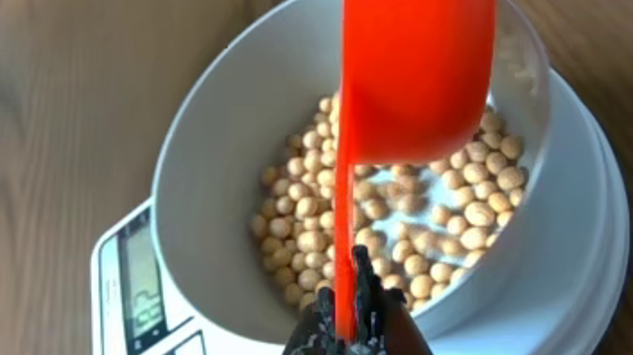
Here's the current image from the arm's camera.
[request] Along the viewing direction, how far away is the spot at pixel (601, 99) in centimeters? Tell me briefly.
[reply] Estimated at 21.5 cm.
[request] Between the spot at pixel (621, 173) and the spot at pixel (479, 294), what's the distance in centimeters? Tell me briefly.
[reply] ~9.1 cm
[request] What's the distance to the spot at pixel (205, 54) from the camera position in centimeters? Tell me briefly.
[reply] Its depth is about 35.3 cm.
[request] The spot at pixel (621, 173) is it farther from camera than the spot at pixel (479, 294)?
[reply] Yes.
[request] Now find how far the spot at pixel (205, 54) is from the spot at pixel (208, 167). Give it in centimeters. Tell me briefly.
[reply] Somewhere around 17.3 cm.
[request] Judging from the image, how far is the spot at pixel (318, 332) from the spot at pixel (601, 99) in centimeters? Tell me briefly.
[reply] My estimate is 17.5 cm.
